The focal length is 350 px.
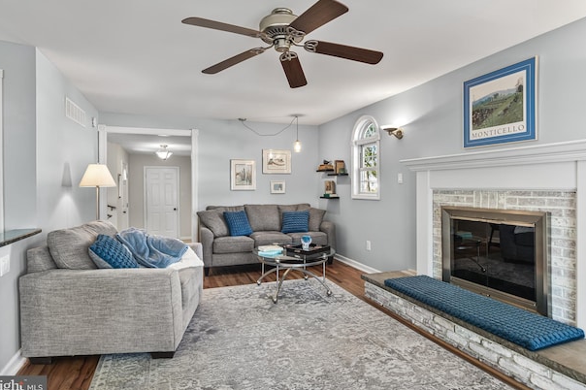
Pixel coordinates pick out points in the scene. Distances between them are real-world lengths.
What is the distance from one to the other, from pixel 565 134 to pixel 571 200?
49 centimetres

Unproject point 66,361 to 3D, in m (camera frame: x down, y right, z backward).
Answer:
(1.18, -1.60, -2.46)

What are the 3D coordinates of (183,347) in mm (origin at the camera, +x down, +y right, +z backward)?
(1159, -829, -2649)

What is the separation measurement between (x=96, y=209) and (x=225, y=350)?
118 inches

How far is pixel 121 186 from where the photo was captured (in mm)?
7876

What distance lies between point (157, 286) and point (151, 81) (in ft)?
7.67

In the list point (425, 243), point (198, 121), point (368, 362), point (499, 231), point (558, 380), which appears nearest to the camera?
point (558, 380)

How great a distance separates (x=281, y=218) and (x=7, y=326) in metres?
3.98

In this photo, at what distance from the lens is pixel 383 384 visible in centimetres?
217

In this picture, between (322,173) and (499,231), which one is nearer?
(499,231)

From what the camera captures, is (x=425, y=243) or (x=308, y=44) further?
(x=425, y=243)

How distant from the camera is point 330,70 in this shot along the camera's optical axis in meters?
3.42

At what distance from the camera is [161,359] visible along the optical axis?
247cm

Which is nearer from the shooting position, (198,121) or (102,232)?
(102,232)

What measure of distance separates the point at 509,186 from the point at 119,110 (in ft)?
16.5

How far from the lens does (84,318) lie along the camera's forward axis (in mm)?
2375

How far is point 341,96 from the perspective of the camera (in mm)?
4425

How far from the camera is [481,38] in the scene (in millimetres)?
2716

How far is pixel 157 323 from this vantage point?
2.43 metres

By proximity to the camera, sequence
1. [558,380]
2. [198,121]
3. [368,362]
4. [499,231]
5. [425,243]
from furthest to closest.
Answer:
[198,121], [425,243], [499,231], [368,362], [558,380]

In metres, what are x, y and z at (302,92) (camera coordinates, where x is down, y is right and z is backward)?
(-1.25, 0.11, -4.23)

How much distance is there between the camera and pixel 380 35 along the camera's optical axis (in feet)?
8.66

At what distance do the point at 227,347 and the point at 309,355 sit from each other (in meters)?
0.63
